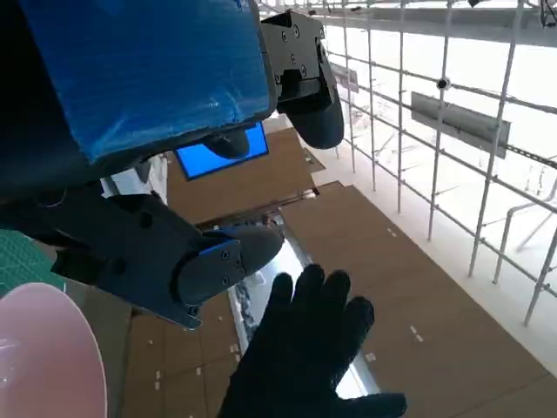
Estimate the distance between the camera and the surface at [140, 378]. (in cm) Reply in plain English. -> The surface at [140, 378] sits about 230 cm away.
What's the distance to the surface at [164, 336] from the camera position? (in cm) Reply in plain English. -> Roughly 257 cm.
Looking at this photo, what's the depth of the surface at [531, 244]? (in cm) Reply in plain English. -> It's about 295 cm away.
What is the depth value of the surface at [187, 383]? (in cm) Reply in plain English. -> It's 222 cm away.
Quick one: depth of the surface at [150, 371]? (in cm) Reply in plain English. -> Maybe 233 cm.
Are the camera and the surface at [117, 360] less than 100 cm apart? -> No.
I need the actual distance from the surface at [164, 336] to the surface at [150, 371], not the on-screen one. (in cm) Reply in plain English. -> Approximately 29 cm.
